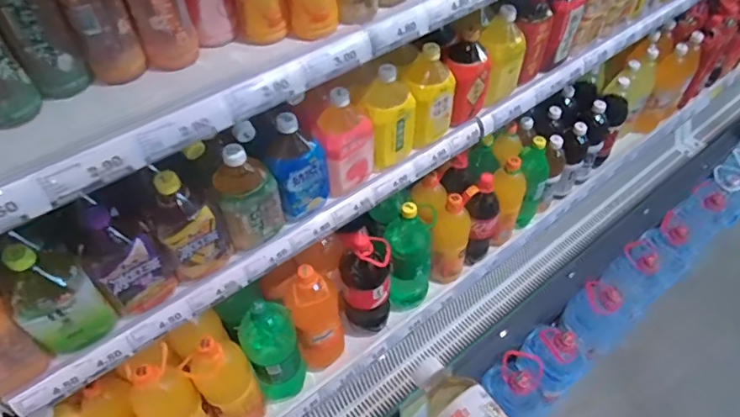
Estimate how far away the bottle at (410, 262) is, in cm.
112.0
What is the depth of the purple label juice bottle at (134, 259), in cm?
72.0
